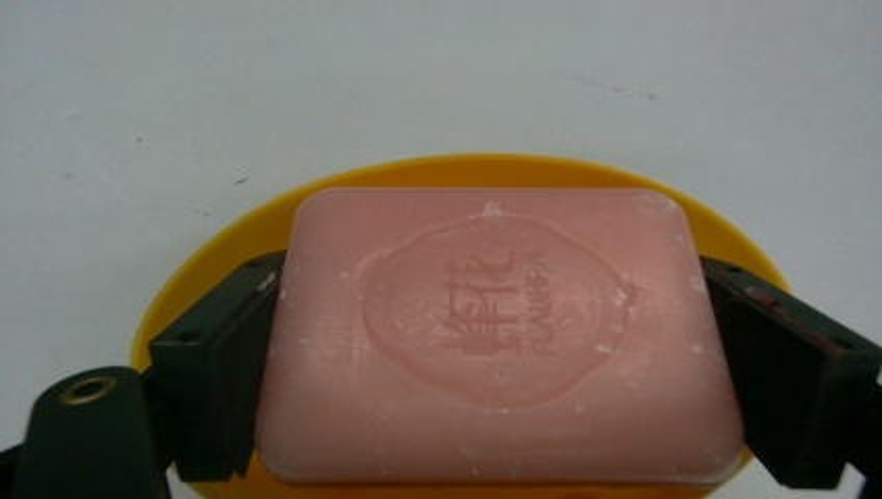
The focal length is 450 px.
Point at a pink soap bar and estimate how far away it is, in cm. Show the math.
Location: (498, 333)
Endpoints: (271, 334), (717, 336)
Apparent span = sqrt((717 - 271)**2 + (336 - 334)**2) = 446 px
Physical span ~ 7.5 cm
Depth = focal length * physical span / apparent span = 450 * 7.5 / 446 = 7.6 cm
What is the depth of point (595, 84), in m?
0.180
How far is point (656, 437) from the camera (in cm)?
6.8
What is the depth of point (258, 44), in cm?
18.4
